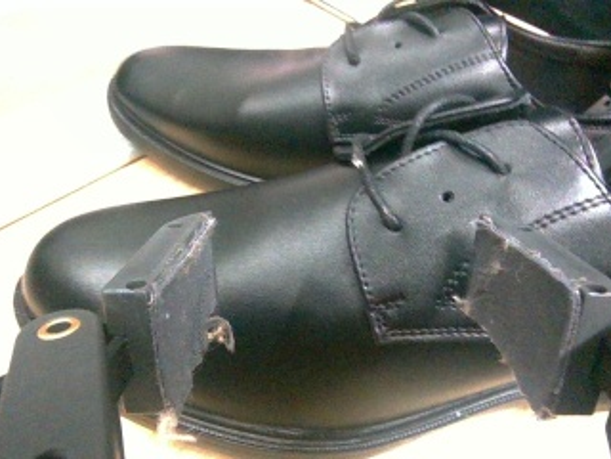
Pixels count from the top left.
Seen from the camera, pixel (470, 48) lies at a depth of 18cm.
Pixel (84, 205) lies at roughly 23cm from the camera.
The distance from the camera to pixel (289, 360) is 14cm.
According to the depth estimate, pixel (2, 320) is 18cm from the camera.
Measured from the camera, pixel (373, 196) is 15cm away.
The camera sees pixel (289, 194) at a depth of 17cm.
